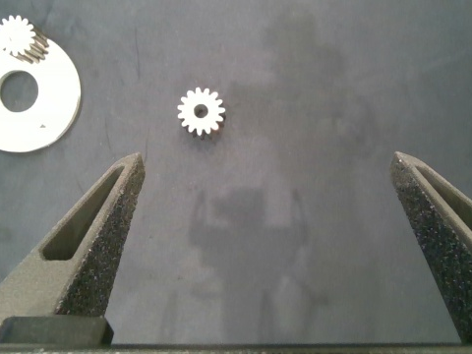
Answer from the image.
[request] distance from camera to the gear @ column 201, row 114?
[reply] Its depth is about 35.2 centimeters.
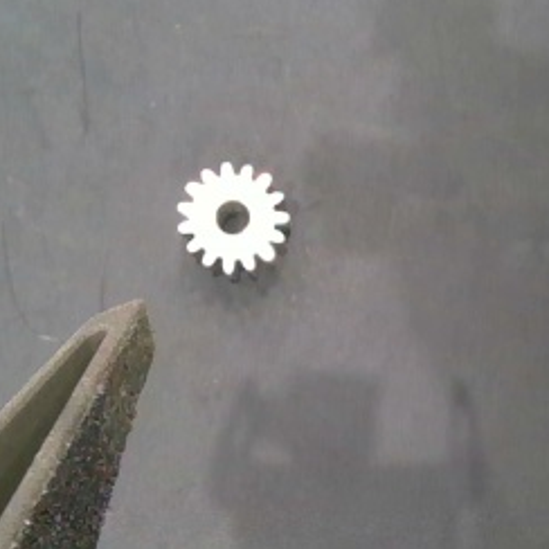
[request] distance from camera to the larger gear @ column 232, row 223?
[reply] Its depth is about 34.5 centimeters.
